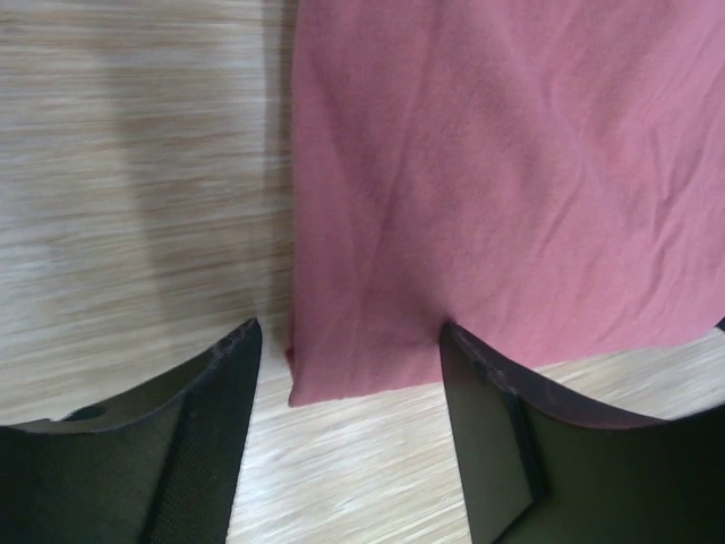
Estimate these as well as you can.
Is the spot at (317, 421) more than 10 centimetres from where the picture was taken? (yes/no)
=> yes
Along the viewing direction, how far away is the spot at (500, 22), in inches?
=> approximately 5.4 inches
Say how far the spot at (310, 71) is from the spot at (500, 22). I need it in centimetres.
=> approximately 6.3 centimetres
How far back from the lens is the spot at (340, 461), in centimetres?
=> approximately 19.7 centimetres
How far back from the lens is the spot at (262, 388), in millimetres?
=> approximately 163 millimetres
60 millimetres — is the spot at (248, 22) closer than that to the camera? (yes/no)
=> no
